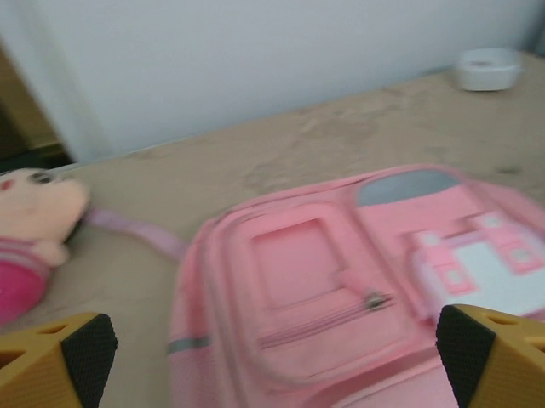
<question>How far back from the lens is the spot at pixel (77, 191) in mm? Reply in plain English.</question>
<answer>About 383 mm.</answer>
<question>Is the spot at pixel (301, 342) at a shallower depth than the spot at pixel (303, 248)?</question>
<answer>Yes.</answer>
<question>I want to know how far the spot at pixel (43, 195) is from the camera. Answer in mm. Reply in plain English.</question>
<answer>356 mm from the camera.</answer>
